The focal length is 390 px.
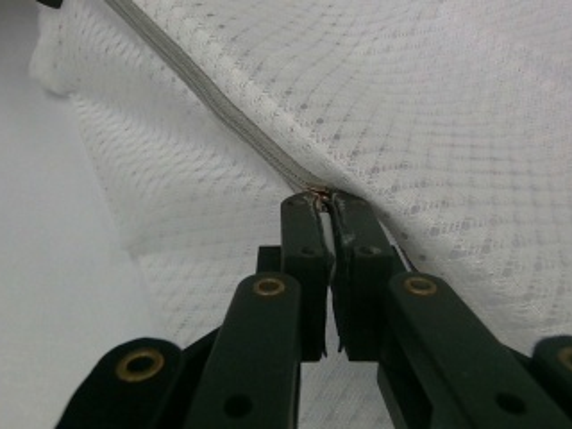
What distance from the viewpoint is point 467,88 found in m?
0.141

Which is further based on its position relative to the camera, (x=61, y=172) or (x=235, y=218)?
(x=61, y=172)

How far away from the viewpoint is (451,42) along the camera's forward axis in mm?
150

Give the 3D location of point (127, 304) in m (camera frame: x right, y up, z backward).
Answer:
(-0.065, -0.037, -0.161)

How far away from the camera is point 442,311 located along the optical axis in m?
0.064

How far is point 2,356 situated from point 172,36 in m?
0.156

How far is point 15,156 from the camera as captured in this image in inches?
8.61

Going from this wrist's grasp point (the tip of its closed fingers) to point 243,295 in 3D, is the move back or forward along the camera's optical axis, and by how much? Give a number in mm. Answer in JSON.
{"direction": "back", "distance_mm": 42}

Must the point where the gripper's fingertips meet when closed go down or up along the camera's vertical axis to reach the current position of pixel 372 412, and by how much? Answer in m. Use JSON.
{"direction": "down", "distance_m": 0.052}

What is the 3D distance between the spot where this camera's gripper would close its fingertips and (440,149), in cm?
5.3

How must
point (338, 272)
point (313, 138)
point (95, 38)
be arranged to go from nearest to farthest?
point (338, 272)
point (313, 138)
point (95, 38)

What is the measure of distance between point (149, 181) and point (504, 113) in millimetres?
143

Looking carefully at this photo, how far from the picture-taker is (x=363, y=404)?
0.118 meters

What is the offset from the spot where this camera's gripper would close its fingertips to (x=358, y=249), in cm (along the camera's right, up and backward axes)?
(0.2, 0.2, 3.5)

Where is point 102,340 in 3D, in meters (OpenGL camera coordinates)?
(-0.074, -0.051, -0.159)

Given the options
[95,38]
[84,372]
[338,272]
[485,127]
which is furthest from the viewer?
[95,38]

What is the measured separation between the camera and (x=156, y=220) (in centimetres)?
16.4

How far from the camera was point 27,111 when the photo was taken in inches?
9.02

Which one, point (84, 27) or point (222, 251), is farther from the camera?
point (84, 27)

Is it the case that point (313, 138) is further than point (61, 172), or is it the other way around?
point (61, 172)

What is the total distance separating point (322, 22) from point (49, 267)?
167 millimetres

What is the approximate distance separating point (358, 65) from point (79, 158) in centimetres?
14.5

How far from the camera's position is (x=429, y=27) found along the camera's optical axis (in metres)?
0.155

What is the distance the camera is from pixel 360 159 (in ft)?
0.348

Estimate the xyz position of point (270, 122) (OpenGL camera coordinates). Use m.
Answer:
(-0.004, 0.026, -0.109)

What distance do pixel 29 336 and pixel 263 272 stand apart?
0.149 metres

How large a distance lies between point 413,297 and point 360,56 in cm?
12.1
